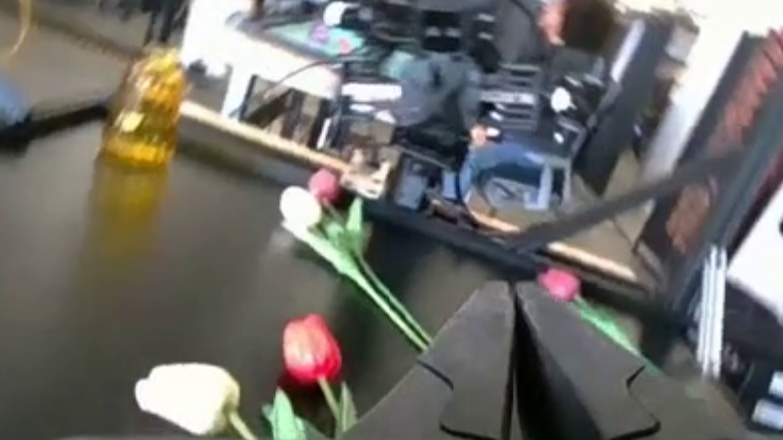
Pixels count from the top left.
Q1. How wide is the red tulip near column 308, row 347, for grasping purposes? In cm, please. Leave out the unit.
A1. 3.2

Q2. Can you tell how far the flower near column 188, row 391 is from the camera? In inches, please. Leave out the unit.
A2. 13.2

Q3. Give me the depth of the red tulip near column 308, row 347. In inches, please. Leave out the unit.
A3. 16.0

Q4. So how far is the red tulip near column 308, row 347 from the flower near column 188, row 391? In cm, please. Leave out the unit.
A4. 8.6

